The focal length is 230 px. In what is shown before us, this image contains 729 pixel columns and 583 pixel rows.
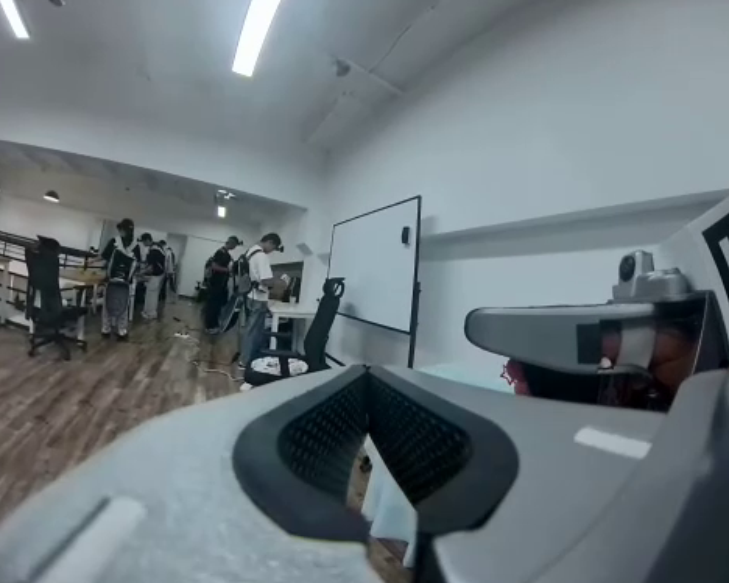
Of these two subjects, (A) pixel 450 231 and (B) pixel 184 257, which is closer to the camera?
(A) pixel 450 231

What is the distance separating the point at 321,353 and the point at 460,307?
41.85 inches

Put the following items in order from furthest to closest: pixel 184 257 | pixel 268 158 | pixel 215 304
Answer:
pixel 184 257
pixel 215 304
pixel 268 158

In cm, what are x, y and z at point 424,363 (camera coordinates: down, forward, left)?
(55.7, 176.2, -44.9)

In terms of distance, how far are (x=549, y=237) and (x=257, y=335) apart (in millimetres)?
2780

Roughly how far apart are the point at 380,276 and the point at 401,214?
19.43 inches

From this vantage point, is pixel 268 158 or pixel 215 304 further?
pixel 215 304

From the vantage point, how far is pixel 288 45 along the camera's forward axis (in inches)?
60.09

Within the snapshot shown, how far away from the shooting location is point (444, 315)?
5.387ft

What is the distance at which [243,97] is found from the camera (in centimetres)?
223.7

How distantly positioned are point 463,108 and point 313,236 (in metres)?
2.54

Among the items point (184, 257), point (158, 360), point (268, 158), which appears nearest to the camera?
point (158, 360)

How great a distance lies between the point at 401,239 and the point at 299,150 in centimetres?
266.5

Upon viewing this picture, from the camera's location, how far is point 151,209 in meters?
4.08

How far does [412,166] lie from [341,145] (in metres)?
1.79

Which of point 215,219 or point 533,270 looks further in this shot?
point 215,219

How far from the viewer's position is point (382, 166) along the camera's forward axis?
7.040 ft

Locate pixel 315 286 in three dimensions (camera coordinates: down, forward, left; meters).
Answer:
(-0.068, 3.273, 0.686)

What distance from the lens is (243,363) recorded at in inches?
103.86

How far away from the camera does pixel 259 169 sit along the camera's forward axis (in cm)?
284.4

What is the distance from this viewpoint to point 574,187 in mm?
824

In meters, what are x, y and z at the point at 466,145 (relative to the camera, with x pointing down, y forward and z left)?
(-0.975, 1.336, -0.707)

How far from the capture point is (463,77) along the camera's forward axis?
1.31 metres
